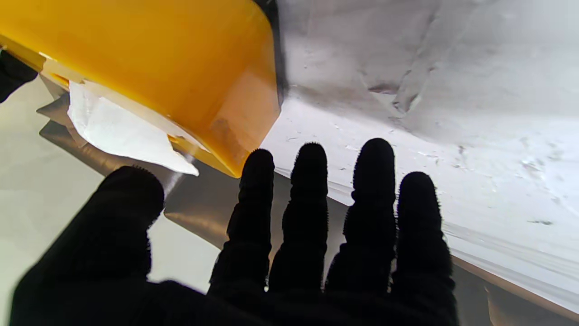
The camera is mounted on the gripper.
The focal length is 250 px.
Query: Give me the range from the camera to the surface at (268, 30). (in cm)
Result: 11.3
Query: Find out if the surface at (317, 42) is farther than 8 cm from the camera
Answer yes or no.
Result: Yes.
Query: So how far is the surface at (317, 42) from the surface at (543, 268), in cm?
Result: 36.0
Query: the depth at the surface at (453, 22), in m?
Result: 0.089
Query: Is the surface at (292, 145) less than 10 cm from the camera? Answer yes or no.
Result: No.
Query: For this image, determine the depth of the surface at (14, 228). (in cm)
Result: 50.3
